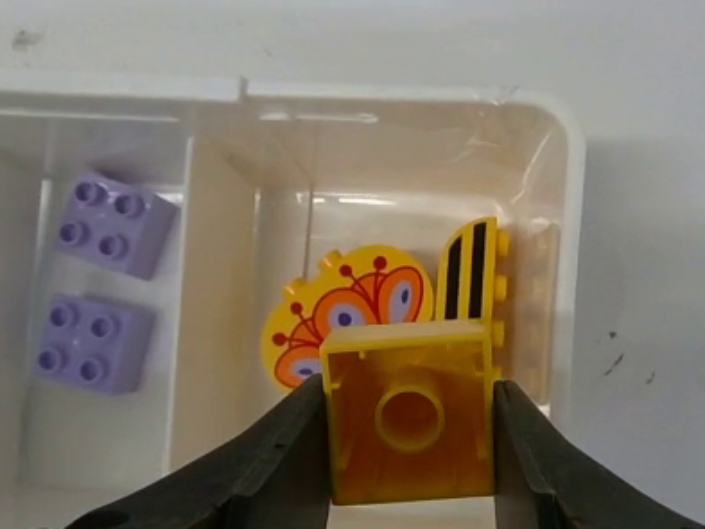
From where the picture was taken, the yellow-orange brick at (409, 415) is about 128 mm away.
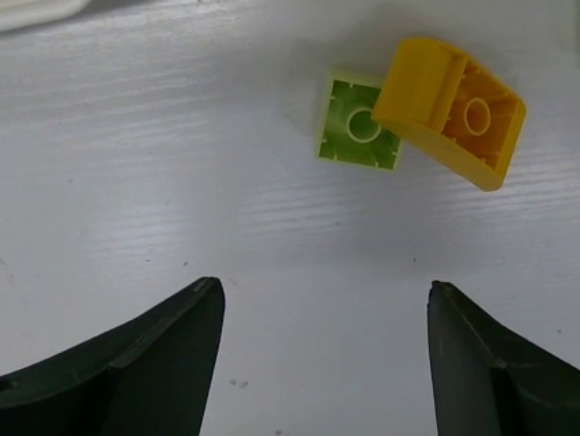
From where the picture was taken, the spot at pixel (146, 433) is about 98 mm away.
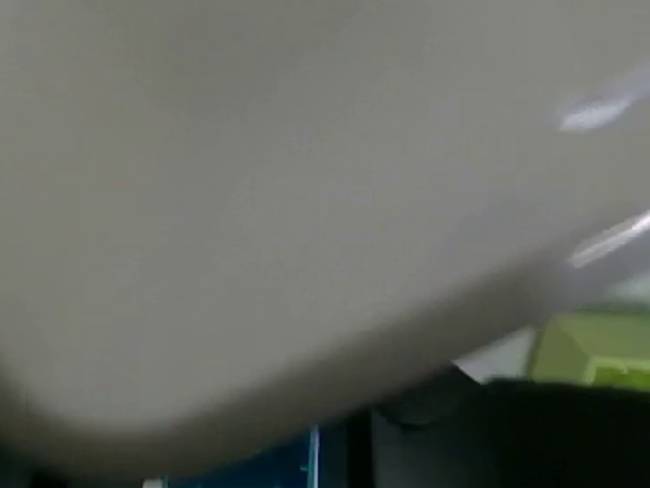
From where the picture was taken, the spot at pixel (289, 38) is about 131 mm away.
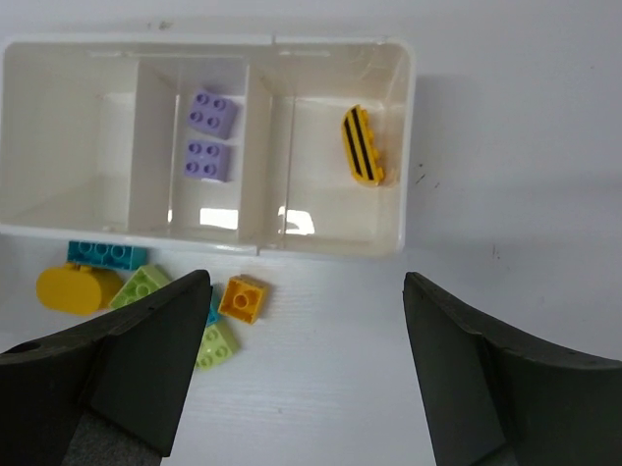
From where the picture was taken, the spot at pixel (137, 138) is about 294 mm away.
